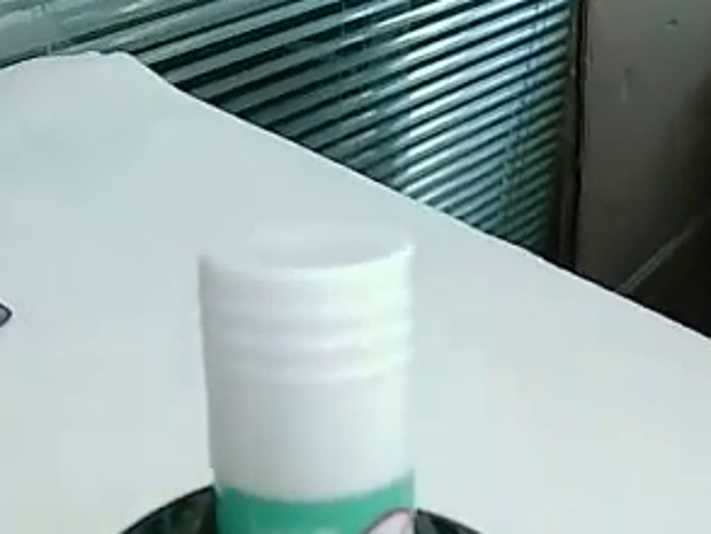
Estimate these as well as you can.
**Work out which of the spot at pixel (348, 178) and the spot at pixel (622, 226) is closer to the camera. Format: JSON**
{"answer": "spot at pixel (348, 178)"}

**how about the spot at pixel (520, 438), is it farther than 68cm from the camera
Format: JSON**
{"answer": false}

**Depth ordering question: the spot at pixel (81, 326) in front of the spot at pixel (331, 168) relative to the camera? Format: JSON**
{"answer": true}

